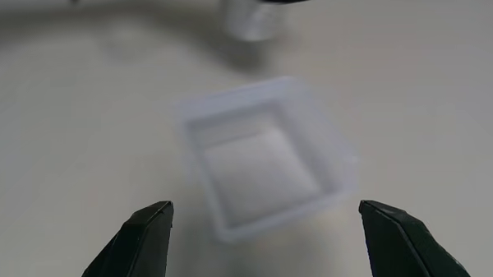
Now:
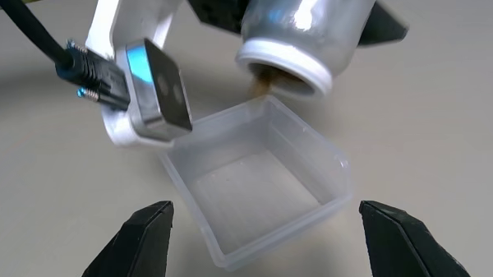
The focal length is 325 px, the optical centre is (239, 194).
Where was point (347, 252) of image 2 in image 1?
[344, 241]
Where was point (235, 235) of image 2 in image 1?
[241, 212]
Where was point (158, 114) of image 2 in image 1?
moved
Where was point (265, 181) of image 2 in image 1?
[274, 161]
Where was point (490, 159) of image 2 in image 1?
[488, 168]
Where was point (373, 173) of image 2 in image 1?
[378, 168]
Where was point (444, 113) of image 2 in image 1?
[453, 116]
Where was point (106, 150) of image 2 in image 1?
[116, 108]
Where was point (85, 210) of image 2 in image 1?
[94, 167]
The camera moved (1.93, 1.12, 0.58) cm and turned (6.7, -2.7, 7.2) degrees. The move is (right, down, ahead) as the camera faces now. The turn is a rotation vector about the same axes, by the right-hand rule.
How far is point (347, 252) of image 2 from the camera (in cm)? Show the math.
Same point in image 1: (344, 241)
Lens distortion: small
Without the rotation = (344, 241) rotated by (-6.7, 2.7, -7.2) degrees = (371, 266)
Disparity in x = 371 - 347 = 24 px
Pixels from centre = 371 - 239 = 132 px
Depth = (focal length × move right - pixels from centre × move ahead) / disparity = (325 × 1.93 - 132 × 0.58) / 24 = (627.25 - 76.56) / 24 = 550.69 / 24 = 22.9 cm
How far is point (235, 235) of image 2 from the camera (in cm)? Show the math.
Same point in image 1: (241, 212)
Lens distortion: small
Without the rotation = (241, 212) rotated by (-6.7, 2.7, -7.2) degrees = (261, 249)
Disparity in x = 261 - 235 = 26 px
Pixels from centre = 261 - 239 = 22 px
Depth = (focal length × move right - pixels from centre × move ahead) / disparity = (325 × 1.93 - 22 × 0.58) / 26 = (627.25 - 12.76) / 26 = 614.49 / 26 = 23.6 cm
